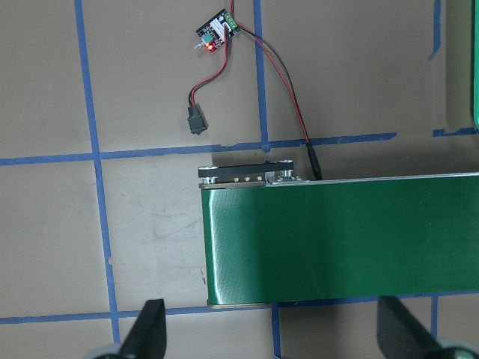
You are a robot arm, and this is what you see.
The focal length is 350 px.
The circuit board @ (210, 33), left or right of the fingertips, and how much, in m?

left by 0.056 m

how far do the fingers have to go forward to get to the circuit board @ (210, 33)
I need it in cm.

33.3 cm

